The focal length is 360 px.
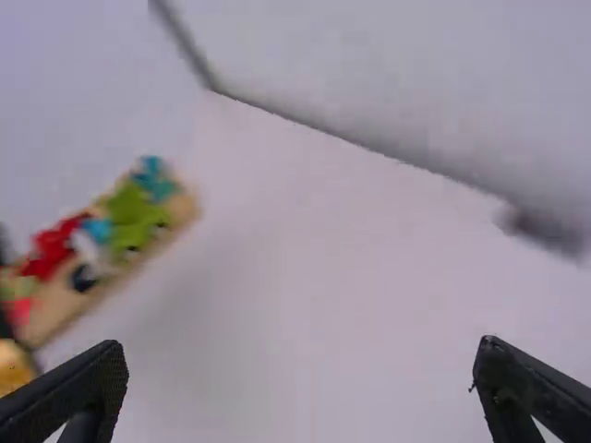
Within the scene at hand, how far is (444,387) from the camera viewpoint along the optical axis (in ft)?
0.816

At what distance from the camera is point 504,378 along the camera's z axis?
8.1 cm

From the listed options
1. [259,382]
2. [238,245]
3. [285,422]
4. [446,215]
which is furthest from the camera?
[238,245]

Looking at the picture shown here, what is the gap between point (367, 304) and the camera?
12.61 inches

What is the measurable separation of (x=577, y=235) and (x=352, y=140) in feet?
1.040

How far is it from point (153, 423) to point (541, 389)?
13.58 inches

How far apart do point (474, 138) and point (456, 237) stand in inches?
3.70

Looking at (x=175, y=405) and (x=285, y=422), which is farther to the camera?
(x=175, y=405)

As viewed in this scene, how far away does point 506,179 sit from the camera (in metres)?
0.333

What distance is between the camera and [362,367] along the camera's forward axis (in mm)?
282

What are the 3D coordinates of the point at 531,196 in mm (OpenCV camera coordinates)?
(208, -26, 318)

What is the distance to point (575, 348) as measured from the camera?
0.764 ft

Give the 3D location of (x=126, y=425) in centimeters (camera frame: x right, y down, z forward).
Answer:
(-15.9, 18.7, 33.6)

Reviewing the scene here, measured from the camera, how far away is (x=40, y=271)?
0.587 m

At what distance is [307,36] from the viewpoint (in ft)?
1.525

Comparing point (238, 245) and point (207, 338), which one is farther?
point (238, 245)

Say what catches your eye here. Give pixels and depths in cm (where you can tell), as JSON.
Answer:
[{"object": "wooden tray", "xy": [55, 314], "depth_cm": 51.1}, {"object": "white table", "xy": [323, 259], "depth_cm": 37.8}, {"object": "yellow block", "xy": [14, 367]}]

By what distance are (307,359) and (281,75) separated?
0.472 meters
